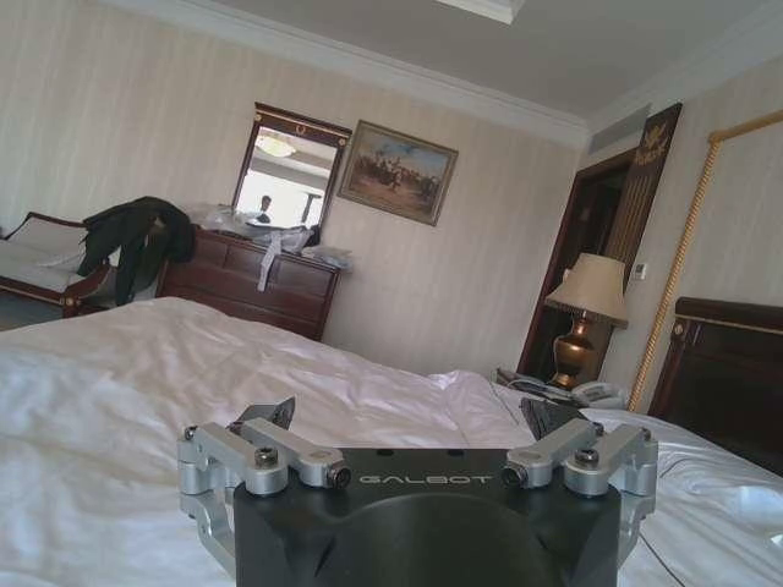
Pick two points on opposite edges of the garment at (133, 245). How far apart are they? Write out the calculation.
Real size ≈ 50.4 cm
Edge pixels: (108, 209), (155, 277)
Size in pixels = √((155 − 108)² + (277 − 209)²) = 83 px
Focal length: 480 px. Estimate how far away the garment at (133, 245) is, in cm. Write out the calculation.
Depth = focal length × real size ÷ size in pixels = 480 × 50.4 ÷ 83 = 291.5 cm
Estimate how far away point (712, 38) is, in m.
2.412
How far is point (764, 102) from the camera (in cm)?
203.5
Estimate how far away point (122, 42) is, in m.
3.598
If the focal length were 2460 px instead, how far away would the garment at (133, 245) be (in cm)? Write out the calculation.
Depth = focal length × real size ÷ size in pixels = 2460 × 50.4 ÷ 83 = 1493.8 cm
